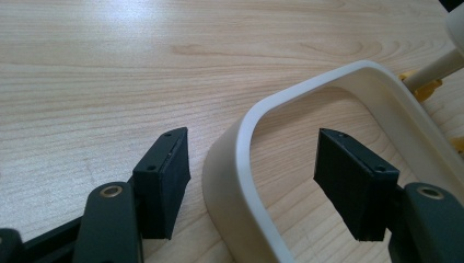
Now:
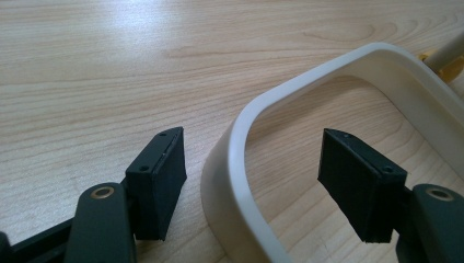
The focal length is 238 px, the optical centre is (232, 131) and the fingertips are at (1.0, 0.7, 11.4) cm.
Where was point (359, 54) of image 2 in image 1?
[350, 69]
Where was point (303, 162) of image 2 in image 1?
[293, 162]
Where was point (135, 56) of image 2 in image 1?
[146, 48]
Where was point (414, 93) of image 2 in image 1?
[392, 109]
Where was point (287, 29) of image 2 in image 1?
[286, 37]
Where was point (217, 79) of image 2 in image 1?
[220, 78]
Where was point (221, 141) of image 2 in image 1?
[225, 137]
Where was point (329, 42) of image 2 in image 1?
[323, 54]
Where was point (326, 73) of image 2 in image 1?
[322, 84]
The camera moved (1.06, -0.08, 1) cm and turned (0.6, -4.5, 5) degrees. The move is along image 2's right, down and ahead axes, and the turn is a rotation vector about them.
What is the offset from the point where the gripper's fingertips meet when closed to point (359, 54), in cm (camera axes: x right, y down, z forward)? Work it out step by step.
In image 1: (350, 69)
Lens distortion: small
With the camera's turn undone = (350, 69) rotated by (-0.6, 4.5, -5) degrees = (368, 58)
Shift in x = 368 - 359 = 9 px, too small to triangulate
Estimated depth ~ 13.8 cm
Right of the camera = (x - centre x) * depth / focal length = (359 - 232) * 13.8 / 238 = 7.4 cm
Down from the camera = (y - centre y) * depth / focal length = (54 - 131) * 13.8 / 238 = -4.5 cm
From the fingertips = (right, down, depth) - fingertips = (7.4, -4.5, 13.8) - (1.0, 0.7, 11.4) = (6.4, -5.2, 2.4) cm
Would closing now pinch that exact spot? no
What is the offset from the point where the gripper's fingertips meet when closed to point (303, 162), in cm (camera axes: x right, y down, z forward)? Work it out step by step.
In image 1: (293, 162)
Lens distortion: small
With the camera's turn undone = (293, 162) rotated by (-0.6, 4.5, -5) degrees = (316, 159)
Shift in x = 316 - 303 = 13 px
Pixels from centre = 316 - 232 = 84 px
Depth = (focal length * move right - pixels from centre * move ahead) / shift = (238 * 1.06 - 84 * 1) / 13 = (252.28 - 84) / 13 = 168.28 / 13 = 12.9 cm
Right of the camera = (x - centre x) * depth / focal length = (303 - 232) * 12.9 / 238 = 3.8 cm
Down from the camera = (y - centre y) * depth / focal length = (162 - 131) * 12.9 / 238 = 1.7 cm
From the fingertips = (right, down, depth) - fingertips = (3.8, 1.7, 12.9) - (1.0, 0.7, 11.4) = (2.8, 1.0, 1.5) cm
Would closing now pinch that exact spot? maybe
